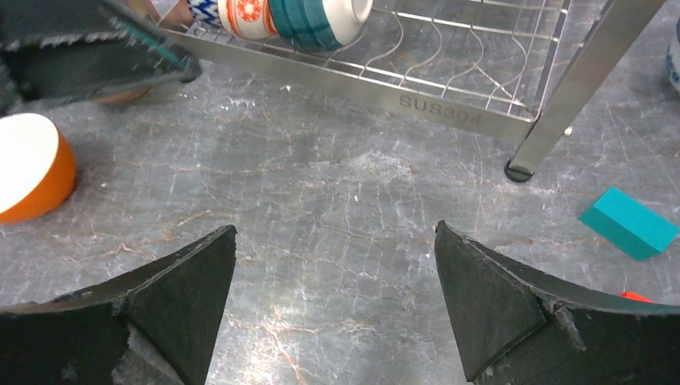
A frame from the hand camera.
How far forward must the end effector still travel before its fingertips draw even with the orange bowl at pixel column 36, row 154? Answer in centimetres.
16.4 centimetres
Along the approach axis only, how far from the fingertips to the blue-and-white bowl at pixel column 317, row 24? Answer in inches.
8.2 inches
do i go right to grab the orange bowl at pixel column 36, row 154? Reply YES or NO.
NO
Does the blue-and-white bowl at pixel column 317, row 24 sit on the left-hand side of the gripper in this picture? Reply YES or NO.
YES
